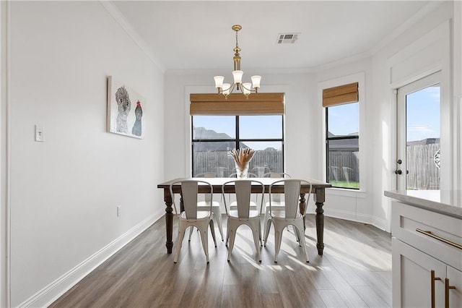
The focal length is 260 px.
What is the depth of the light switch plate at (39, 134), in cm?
186.1
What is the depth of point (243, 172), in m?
3.609
